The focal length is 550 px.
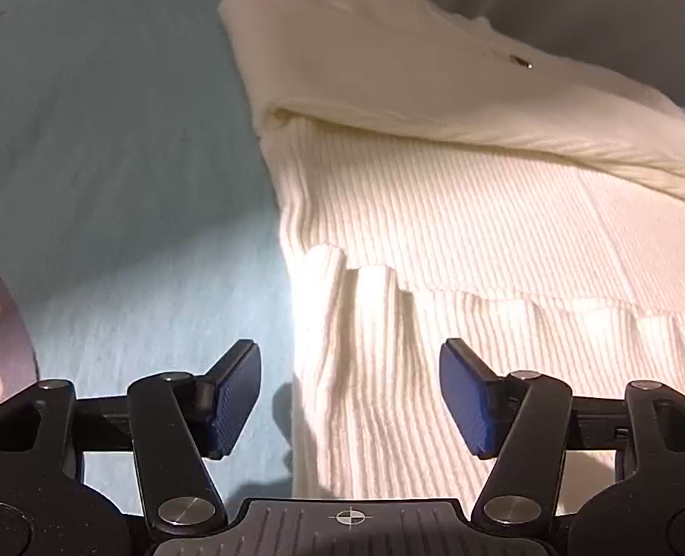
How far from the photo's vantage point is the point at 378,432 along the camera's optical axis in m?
0.174

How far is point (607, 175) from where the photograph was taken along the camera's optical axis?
12.55 inches

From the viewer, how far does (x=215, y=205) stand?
223 millimetres

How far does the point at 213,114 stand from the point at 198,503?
226 millimetres

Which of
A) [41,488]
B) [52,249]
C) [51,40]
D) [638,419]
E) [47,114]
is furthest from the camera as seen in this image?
[51,40]

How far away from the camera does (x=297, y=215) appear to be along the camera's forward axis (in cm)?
22.0

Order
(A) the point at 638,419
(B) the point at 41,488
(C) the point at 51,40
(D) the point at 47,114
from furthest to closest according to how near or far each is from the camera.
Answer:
(C) the point at 51,40 > (D) the point at 47,114 > (A) the point at 638,419 > (B) the point at 41,488

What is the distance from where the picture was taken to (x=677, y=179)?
0.330 m

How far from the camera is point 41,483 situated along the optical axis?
6.4 cm

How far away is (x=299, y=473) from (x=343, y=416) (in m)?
0.024

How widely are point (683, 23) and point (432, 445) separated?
0.569 m

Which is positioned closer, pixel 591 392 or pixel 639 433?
pixel 639 433

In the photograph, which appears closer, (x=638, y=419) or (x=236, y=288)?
(x=638, y=419)

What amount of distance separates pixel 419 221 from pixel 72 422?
184mm

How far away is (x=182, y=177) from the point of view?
8.97 inches

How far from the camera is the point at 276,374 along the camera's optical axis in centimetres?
18.5

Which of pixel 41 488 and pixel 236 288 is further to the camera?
pixel 236 288

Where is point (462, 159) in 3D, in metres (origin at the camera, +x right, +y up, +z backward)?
(0.064, 0.062, -0.283)

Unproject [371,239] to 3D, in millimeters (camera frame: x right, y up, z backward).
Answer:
(12, 16, -228)

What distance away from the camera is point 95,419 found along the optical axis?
92 millimetres

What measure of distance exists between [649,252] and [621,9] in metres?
0.354

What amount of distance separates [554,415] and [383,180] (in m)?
0.180

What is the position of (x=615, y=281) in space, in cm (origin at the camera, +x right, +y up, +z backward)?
(13.7, -0.5, -25.5)
